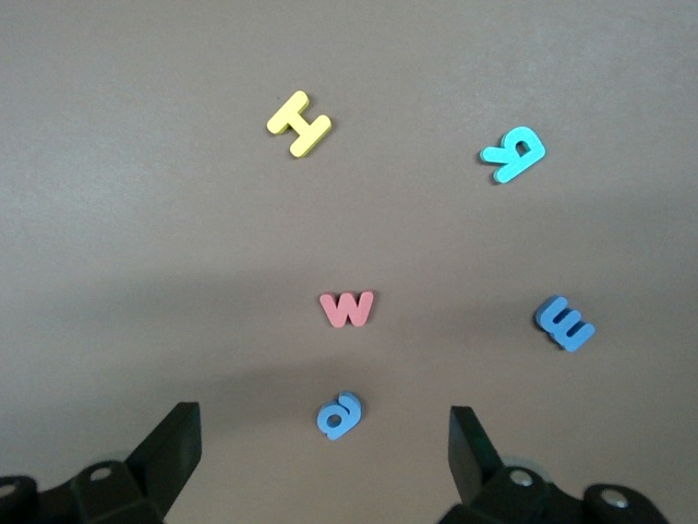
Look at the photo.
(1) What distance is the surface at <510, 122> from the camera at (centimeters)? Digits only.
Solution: 26.9
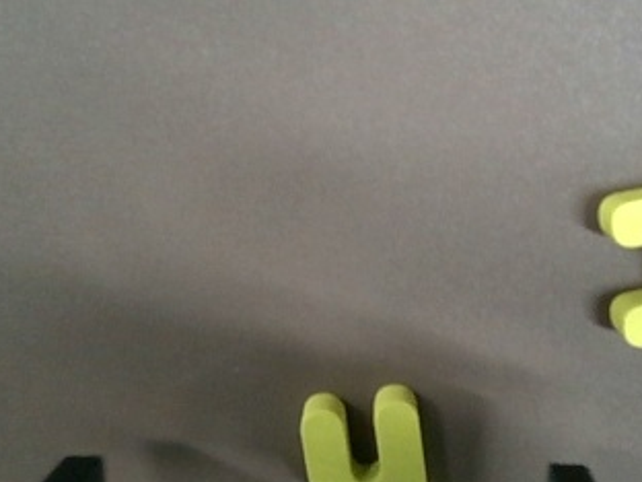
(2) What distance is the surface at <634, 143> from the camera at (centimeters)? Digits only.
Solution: 14.5
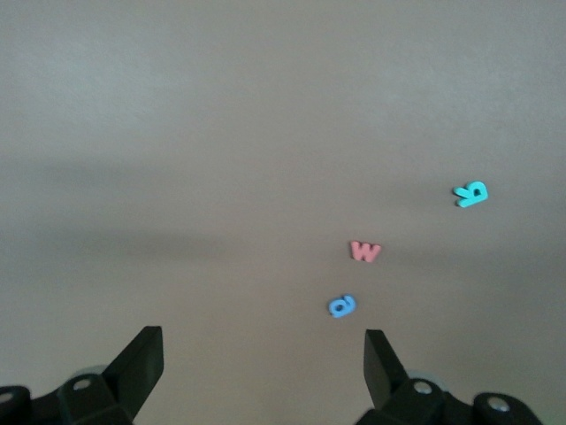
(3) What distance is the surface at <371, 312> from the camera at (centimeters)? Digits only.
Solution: 46.0
